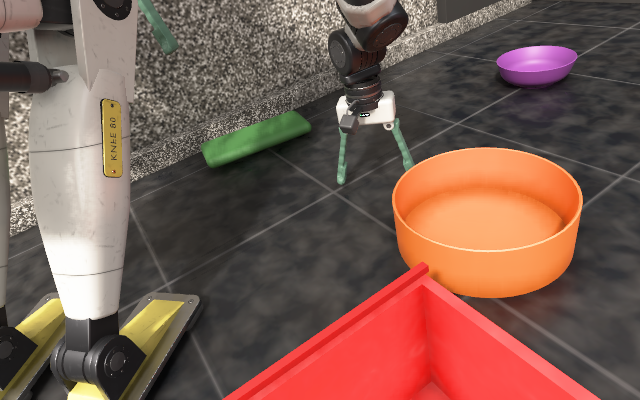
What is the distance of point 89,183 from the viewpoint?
1.543 feet

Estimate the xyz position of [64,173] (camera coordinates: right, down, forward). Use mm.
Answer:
(-282, -29, 462)

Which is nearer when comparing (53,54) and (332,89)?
(53,54)

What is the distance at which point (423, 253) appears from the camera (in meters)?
0.584

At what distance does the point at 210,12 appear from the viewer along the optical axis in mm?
1065

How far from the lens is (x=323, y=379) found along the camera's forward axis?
0.366 m

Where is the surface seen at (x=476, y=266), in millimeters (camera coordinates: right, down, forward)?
(202, 86, 541)

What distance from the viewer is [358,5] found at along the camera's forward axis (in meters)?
0.542

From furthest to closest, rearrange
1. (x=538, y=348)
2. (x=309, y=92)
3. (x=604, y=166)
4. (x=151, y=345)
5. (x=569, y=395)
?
(x=309, y=92) → (x=604, y=166) → (x=151, y=345) → (x=538, y=348) → (x=569, y=395)

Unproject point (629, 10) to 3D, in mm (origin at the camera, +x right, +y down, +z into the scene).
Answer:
(1004, -615, 1357)

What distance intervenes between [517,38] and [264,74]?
0.833 metres

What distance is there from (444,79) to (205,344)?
978mm

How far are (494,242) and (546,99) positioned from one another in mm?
530

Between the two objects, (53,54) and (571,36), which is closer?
(53,54)

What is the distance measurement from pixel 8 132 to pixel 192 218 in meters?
0.469

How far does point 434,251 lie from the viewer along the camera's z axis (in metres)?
0.563

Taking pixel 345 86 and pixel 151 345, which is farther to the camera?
pixel 345 86

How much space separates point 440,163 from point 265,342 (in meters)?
0.418

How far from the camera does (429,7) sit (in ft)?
4.722

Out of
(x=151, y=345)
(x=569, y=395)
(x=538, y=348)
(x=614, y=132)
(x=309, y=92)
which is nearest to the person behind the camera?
(x=569, y=395)

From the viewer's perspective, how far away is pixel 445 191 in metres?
0.770

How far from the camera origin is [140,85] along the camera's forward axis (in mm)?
1043

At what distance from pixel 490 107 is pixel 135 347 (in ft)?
2.969
